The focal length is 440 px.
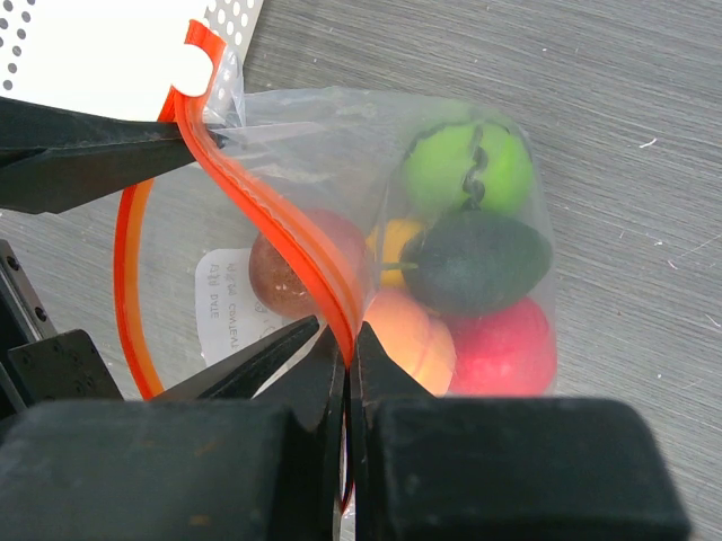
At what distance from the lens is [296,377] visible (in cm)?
9.4

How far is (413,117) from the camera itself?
342 millimetres

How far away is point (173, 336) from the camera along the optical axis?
380mm

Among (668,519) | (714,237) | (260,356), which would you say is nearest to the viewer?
(668,519)

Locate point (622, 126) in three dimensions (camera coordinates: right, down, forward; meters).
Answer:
(0.195, -0.109, 0.320)

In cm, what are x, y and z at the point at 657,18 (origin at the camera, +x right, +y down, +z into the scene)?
(21.7, -18.4, 31.5)

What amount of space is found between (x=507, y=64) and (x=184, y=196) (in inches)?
11.00

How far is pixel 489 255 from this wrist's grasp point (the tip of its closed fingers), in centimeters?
19.9

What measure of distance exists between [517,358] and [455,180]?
0.136 meters

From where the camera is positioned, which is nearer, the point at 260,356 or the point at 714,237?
the point at 260,356

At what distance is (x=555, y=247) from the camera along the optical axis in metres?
0.328

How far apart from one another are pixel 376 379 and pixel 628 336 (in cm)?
30.3

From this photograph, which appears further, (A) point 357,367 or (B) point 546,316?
(B) point 546,316

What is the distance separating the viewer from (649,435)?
3.3 cm

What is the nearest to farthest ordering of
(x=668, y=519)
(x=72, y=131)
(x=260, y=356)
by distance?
(x=668, y=519) < (x=72, y=131) < (x=260, y=356)

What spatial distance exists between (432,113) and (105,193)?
0.252m

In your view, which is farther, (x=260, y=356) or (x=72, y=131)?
(x=260, y=356)

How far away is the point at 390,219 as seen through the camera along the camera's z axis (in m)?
0.334

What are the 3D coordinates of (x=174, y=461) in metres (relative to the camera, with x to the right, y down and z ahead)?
(-0.013, 0.013, 0.031)

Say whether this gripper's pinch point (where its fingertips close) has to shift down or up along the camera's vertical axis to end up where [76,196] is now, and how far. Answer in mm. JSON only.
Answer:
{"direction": "up", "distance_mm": 45}

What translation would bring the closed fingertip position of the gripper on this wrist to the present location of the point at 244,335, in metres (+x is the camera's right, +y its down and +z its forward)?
(-0.059, 0.015, 0.096)

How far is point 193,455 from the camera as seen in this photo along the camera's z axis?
31 millimetres

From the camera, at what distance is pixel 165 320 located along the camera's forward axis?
0.381 m

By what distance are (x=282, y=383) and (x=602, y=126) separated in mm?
331

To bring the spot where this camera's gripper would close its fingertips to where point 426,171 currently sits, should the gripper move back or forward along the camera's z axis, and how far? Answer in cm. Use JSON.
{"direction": "forward", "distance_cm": 18.6}

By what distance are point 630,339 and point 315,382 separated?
0.313m

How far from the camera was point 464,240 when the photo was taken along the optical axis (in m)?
0.322
